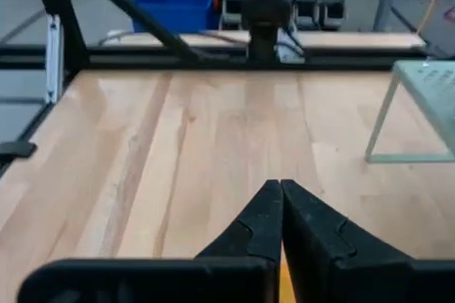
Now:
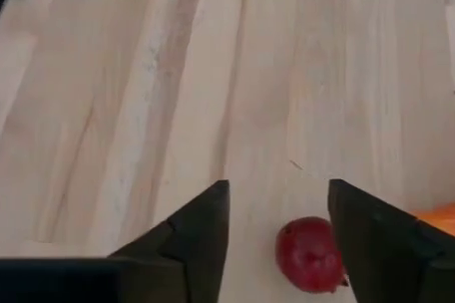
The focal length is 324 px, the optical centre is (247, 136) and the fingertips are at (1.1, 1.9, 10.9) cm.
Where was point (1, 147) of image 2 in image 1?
out of view
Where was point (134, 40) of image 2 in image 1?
[102, 179]
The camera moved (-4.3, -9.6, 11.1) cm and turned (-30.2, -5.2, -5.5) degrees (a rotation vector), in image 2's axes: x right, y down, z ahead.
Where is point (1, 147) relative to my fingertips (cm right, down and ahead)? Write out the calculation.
Same point in image 1: out of view, so can't triangulate
Estimated depth ≈ 26.6 cm
Right of the camera ≈ -20.5 cm
Down from the camera ≈ 0.9 cm
Offset = (right, down, depth) - fingertips = (-20.5, 0.9, 26.6) - (1.1, 1.9, 10.9) = (-21.6, -1.0, 15.7) cm
Would closing now pinch that exact spot? no
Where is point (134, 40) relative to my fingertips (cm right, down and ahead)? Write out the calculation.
Same point in image 1: (102, 179)
Lens distortion: small
With the camera's turn undone = (102, 179) rotated by (30.2, 5.2, 5.5) degrees = (131, -11)
Shift in y = -11 - 40 = -51 px
Pixels from centre = -11 - 136 = -147 px
Depth = (focal length · move down - pixels from centre · move ahead) / shift = (324 · (-9.6) - (-147) · 11.1) / (-51) = (-3110.4 - (-1631.7)) / (-51) = -1478.7 / (-51) = 29.0 cm
Right of the camera = (x - centre x) · depth / focal length = (134 - 247) · 29.0 / 324 = -10.1 cm
Down from the camera = (y - centre y) · depth / focal length = (40 - 136) · 29.0 / 324 = -8.6 cm
Offset = (right, down, depth) - fingertips = (-10.1, -8.6, 29.0) - (1.1, 1.9, 10.9) = (-11.2, -10.5, 18.1) cm
Would closing now pinch that exact spot? no
